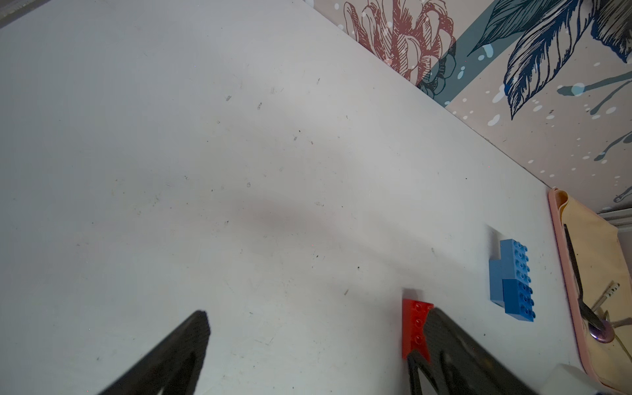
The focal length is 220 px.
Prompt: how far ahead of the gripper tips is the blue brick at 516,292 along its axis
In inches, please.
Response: about 6.7 inches

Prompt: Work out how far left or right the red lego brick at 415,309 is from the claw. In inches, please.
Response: 5.0 inches to the right

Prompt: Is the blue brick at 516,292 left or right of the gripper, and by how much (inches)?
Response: 12.0 inches to the right

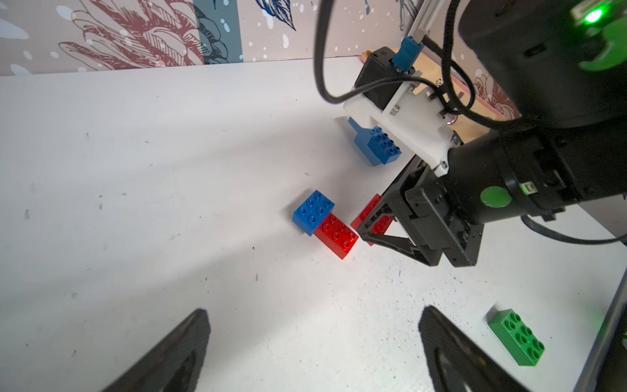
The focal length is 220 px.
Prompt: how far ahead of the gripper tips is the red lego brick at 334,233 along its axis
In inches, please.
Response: about 6.6 inches

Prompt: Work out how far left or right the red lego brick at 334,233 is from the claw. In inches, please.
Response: 1.1 inches to the right

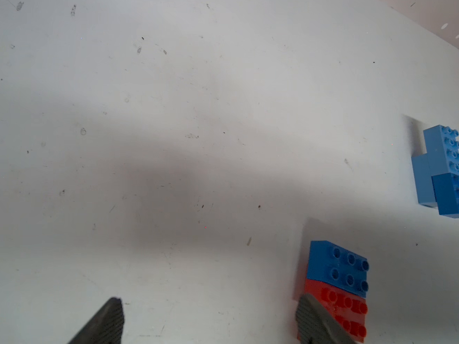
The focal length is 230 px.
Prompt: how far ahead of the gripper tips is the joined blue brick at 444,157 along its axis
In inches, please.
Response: about 8.5 inches

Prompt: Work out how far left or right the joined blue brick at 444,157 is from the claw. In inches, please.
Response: 12.0 inches to the right

